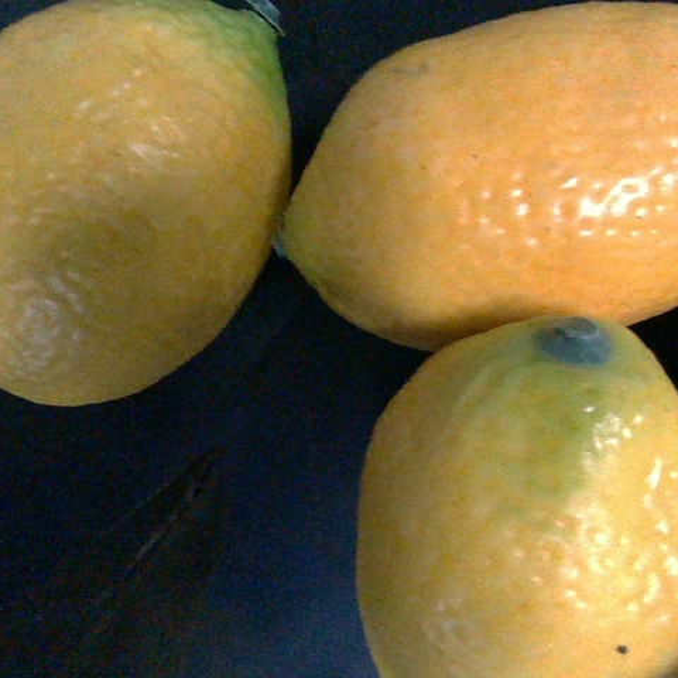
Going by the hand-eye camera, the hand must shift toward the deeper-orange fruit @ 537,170 up.
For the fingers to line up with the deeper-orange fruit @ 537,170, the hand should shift 1.1cm to the right.
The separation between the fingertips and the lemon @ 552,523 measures 4.1cm.
